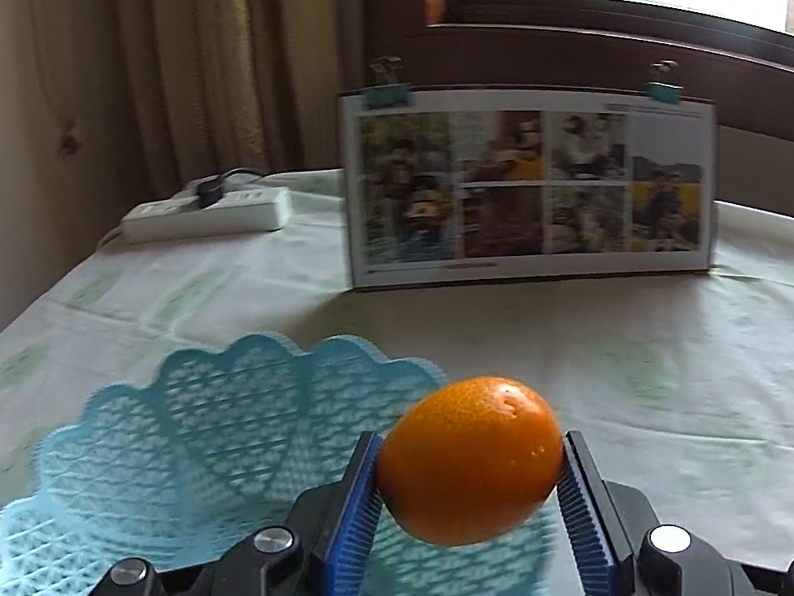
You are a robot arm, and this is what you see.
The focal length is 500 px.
> Suppose a caption reads 'the orange near x=470, y=461 appears on the right side of the white power strip'. Is the caption in error?
(a) no
(b) yes
(a) no
> Tearing strips off a print of this image starting at its top, which of the orange near x=470, y=461 or the white power strip is torn away first?
(a) the orange
(b) the white power strip
(b) the white power strip
> If this photo were rotated 360 degrees, which side would the white power strip be on, left or right?
(a) right
(b) left
(b) left
> In a re-render with exponential distance fog, which would show stronger contrast, the white power strip or the orange near x=470, y=461?
(a) the white power strip
(b) the orange
(b) the orange
> If the two objects were actually the same size, which would look smaller in the image, the white power strip or the orange near x=470, y=461?
(a) the white power strip
(b) the orange
(a) the white power strip
